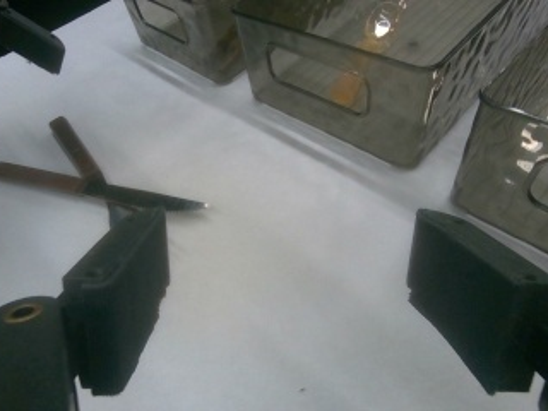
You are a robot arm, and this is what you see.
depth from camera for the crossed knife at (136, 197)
10.2 in.

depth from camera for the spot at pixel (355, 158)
10.3 in.

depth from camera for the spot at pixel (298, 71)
10.5 in.

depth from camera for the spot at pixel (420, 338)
7.2 in.

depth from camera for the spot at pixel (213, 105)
12.7 in.

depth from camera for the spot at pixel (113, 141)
12.3 in.

